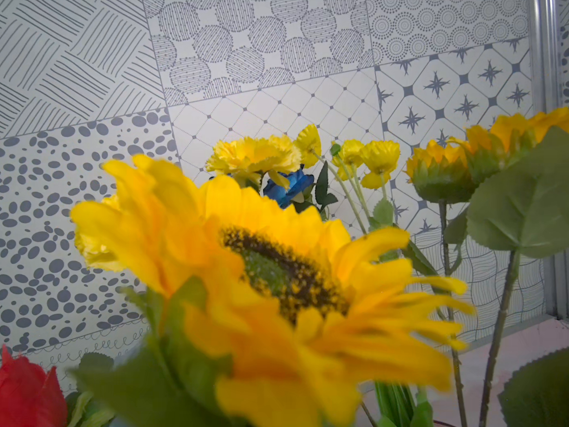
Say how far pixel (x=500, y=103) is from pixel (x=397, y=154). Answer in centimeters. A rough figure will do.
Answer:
around 48 centimeters
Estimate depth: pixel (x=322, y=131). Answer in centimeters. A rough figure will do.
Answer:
around 56 centimeters
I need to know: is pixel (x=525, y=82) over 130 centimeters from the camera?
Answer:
no
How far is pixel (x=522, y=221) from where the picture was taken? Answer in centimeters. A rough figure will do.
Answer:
around 23 centimeters
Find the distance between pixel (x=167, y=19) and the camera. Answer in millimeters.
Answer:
around 447 millimeters
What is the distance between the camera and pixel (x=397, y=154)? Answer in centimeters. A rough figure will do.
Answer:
around 38 centimeters
